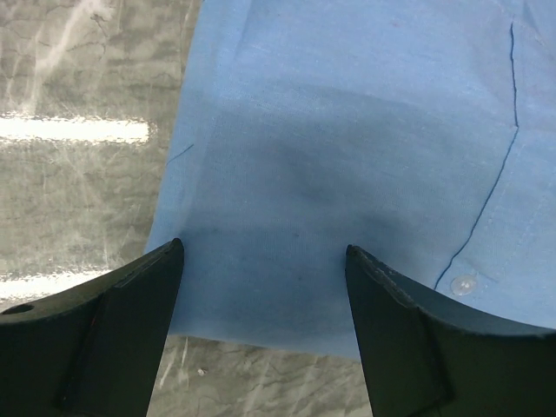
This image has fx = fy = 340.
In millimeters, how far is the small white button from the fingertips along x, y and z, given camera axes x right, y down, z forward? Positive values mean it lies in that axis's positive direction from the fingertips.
[106, 22, 31]
